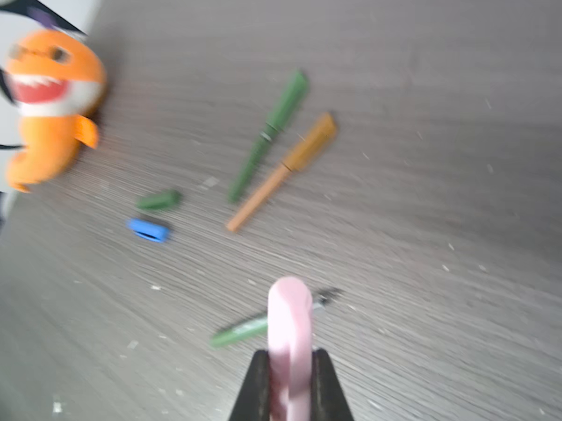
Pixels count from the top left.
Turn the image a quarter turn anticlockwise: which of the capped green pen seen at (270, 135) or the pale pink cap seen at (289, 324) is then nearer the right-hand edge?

The pale pink cap

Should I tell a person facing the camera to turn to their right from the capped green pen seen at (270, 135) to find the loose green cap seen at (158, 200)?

Yes

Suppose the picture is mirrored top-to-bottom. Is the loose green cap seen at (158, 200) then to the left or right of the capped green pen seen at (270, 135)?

Left

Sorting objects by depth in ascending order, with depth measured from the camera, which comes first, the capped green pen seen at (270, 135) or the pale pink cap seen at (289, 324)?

The pale pink cap

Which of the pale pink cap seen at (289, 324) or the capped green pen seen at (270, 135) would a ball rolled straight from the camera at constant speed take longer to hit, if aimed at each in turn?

The capped green pen

